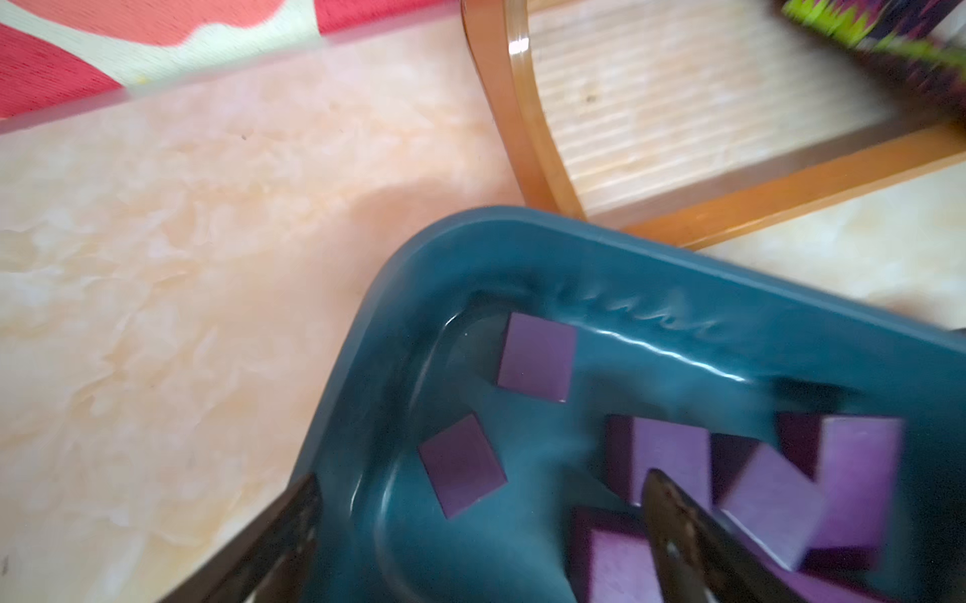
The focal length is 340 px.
- Judging by the image, how wide do you think the loose purple cube is in millimetres? Roughly is fine. Just the number.
= 29
- The loose purple cube seen at x=463, y=464 is how far from the teal storage bin seen at x=398, y=324 in millimetres? Roughly is fine. Just the number.
= 63
- What's the distance to the teal storage bin from the camera position in millimetres? Roughly is fine. Just the number.
= 134
